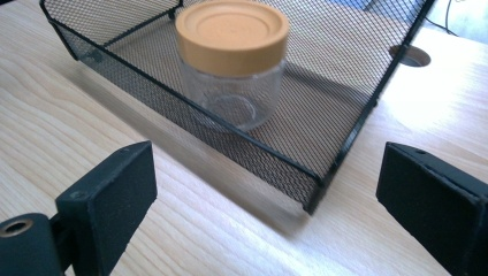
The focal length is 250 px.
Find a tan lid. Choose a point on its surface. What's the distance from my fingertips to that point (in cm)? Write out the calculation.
Where the fingertips would meet: at (263, 152), depth ≈ 11.2 cm
Tan lid: at (233, 31), depth ≈ 17.0 cm
Forward = object depth − fingertip depth = 17.0 − 11.2 = 5.8 cm
Right of the fingertips ≈ -1.6 cm
Down from the fingertips ≈ -7.9 cm
Total distance = √(forward² + right² + down²) = √(5.8² + (-1.6)² + (-7.9)²) = 9.9 cm
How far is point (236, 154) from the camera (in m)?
0.188
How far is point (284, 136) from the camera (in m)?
0.231
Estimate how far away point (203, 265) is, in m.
0.164
